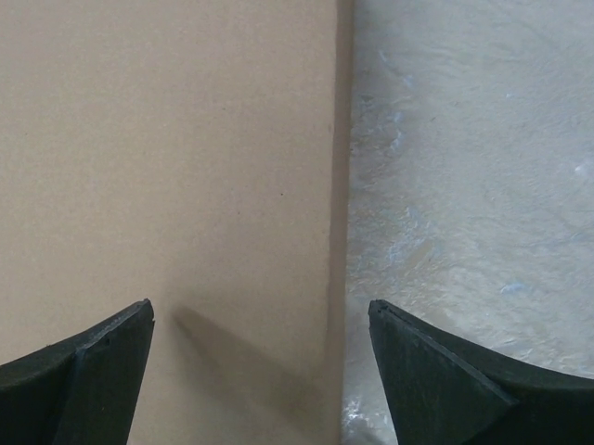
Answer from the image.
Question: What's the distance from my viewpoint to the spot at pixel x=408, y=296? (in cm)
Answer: About 20 cm

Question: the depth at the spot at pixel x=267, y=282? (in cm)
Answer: About 15 cm

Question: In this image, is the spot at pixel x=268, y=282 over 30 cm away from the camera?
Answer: No

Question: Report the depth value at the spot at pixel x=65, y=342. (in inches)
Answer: About 4 in

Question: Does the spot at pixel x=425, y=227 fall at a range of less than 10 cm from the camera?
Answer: No

